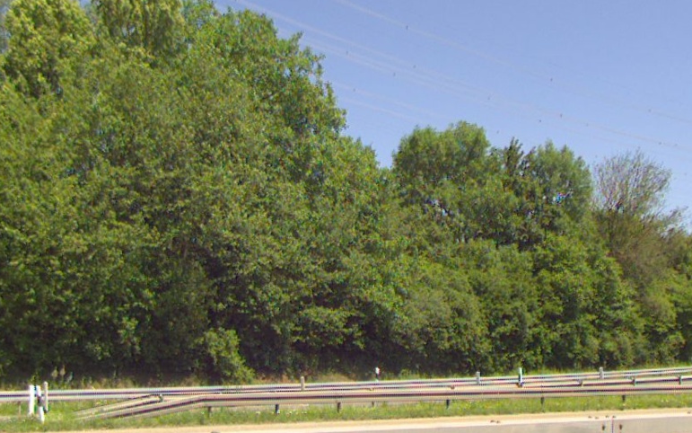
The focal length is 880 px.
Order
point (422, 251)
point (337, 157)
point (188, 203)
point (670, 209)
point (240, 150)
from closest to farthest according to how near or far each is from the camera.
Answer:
point (188, 203) → point (240, 150) → point (337, 157) → point (422, 251) → point (670, 209)

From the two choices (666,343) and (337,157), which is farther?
(666,343)

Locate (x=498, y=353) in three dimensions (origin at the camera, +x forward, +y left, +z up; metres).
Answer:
(50.51, -8.74, -7.55)

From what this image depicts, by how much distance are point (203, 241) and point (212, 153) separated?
3396 millimetres

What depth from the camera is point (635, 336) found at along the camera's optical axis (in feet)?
195

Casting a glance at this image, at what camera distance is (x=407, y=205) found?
53899 millimetres

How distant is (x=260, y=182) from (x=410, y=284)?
406 inches

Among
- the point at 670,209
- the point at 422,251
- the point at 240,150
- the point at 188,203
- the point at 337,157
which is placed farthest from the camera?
the point at 670,209

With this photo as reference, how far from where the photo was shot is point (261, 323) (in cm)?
3992

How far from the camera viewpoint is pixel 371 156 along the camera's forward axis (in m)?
51.6

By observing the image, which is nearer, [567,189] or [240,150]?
[240,150]

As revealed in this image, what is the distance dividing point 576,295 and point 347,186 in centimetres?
1701

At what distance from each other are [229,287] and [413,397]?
1266cm

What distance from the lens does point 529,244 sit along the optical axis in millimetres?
54593

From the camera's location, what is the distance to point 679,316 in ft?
213

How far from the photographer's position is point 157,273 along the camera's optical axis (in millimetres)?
36317

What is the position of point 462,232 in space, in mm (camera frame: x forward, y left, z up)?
(57307, -7409, -1041)

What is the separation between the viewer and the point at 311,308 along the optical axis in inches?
1575

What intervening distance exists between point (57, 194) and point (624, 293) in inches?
1570

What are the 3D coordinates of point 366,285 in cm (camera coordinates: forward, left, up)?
(4271, -99, -321)

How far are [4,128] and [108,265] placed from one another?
21.2 feet

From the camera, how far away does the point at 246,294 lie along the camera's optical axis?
3762cm

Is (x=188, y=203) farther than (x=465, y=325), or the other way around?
(x=465, y=325)
